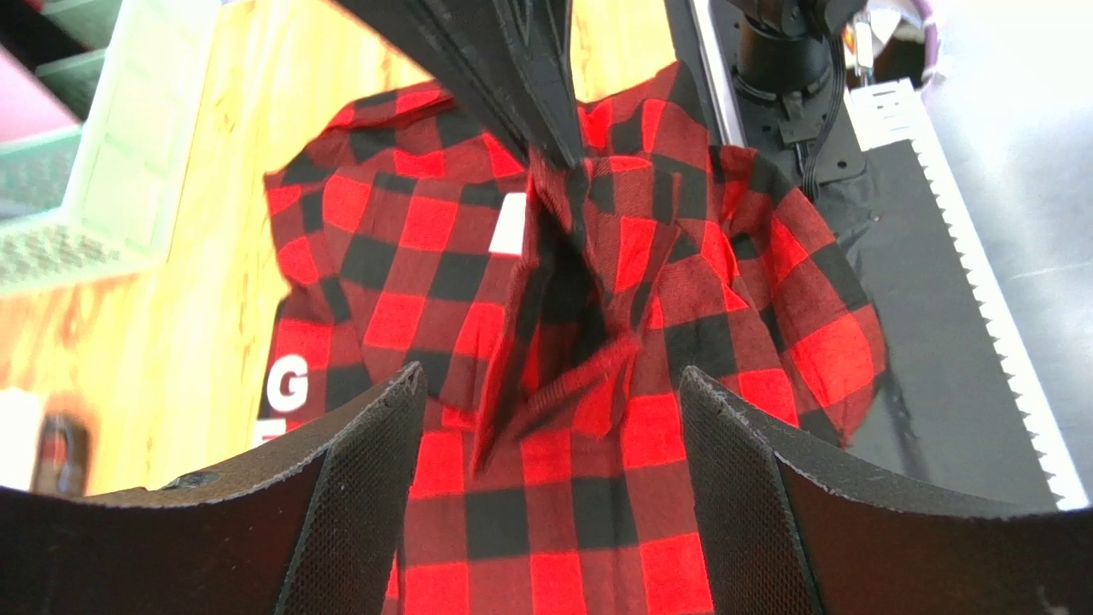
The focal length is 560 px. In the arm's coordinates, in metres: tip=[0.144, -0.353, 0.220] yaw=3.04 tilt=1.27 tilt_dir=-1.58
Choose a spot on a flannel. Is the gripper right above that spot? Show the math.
Flannel: pixel (662, 266)
Where the gripper would land: (643, 466)
Error right in the image ≈ 0.019 m
Error up in the image ≈ 0.116 m
Image right, in the arm's axes = (cos(yaw), sin(yaw)) = (cos(3.04), sin(3.04)) = (-0.995, 0.101)
Image up, in the arm's axes = (-sin(yaw), cos(yaw)) = (-0.101, -0.995)
Move = error right · image right + error up · image up = 0.019 · (-0.995, 0.101) + 0.116 · (-0.101, -0.995) = (-0.031, -0.114) m
Target = tip + move = (0.144, -0.353) + (-0.031, -0.114) = (0.113, -0.467) m
Length of the move = √((-0.031)² + (-0.114)²) = 0.118 m
Lined up (within 0.02 m)? 0.118 ≥ 0.02, so no
